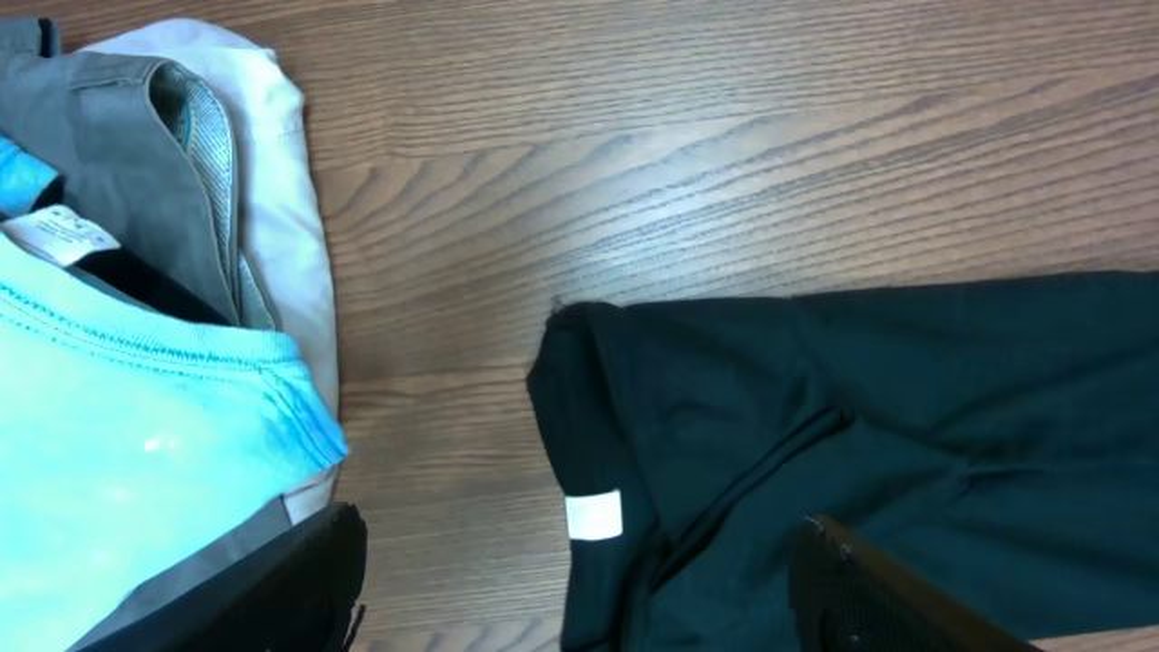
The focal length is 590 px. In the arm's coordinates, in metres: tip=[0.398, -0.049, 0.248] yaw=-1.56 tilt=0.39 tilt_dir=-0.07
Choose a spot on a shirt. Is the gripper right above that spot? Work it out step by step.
Shirt: pixel (906, 417)
Where the gripper would land: (564, 359)
Gap right in the image ≈ 0.208 m
Gap up in the image ≈ -0.035 m
Image right, in the arm's axes = (cos(yaw), sin(yaw)) = (cos(-1.56), sin(-1.56)) = (0.011, -1.000)
Image up, in the arm's axes = (-sin(yaw), cos(yaw)) = (1.000, 0.011)
Move = gap right · image right + gap up · image up = 0.208 · (0.011, -1.000) + (-0.035) · (1.000, 0.011) = (-0.033, -0.208) m
Goal = tip + move = (0.398, -0.049) + (-0.033, -0.208) = (0.365, -0.257) m
Distance to move = √((-0.033)² + (-0.208)²) = 0.211 m
Lined up (within 0.02 m)? 0.211 ≥ 0.02, so no
